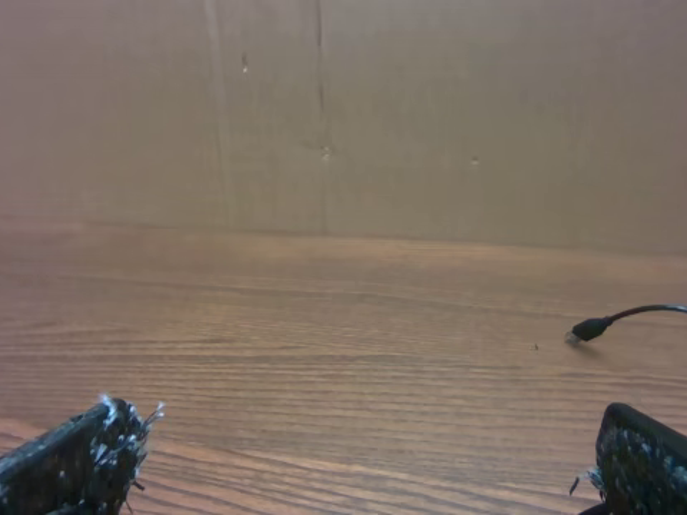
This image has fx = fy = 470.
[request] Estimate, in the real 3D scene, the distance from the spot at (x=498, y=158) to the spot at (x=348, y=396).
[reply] 36.5 cm
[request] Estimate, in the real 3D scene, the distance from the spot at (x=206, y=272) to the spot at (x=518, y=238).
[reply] 40.2 cm
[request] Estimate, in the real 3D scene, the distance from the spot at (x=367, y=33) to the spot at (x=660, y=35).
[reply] 32.5 cm
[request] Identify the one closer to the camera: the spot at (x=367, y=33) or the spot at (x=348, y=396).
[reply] The spot at (x=348, y=396)
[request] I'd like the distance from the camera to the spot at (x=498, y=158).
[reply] 57.0 cm
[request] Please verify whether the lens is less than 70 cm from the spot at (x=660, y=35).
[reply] Yes
